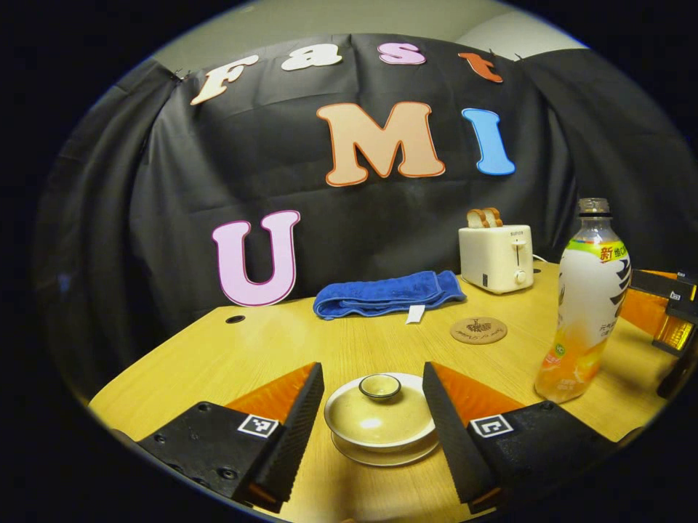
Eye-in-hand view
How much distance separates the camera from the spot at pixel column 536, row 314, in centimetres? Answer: The depth is 29.3 cm.
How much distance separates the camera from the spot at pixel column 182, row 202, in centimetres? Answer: The depth is 61.0 cm.
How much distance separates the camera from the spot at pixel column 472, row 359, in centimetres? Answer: The depth is 23.3 cm.
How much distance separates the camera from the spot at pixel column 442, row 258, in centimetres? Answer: The depth is 62.1 cm.
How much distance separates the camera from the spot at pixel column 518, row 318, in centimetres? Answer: The depth is 30.2 cm.
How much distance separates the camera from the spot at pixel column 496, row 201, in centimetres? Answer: The depth is 60.2 cm.
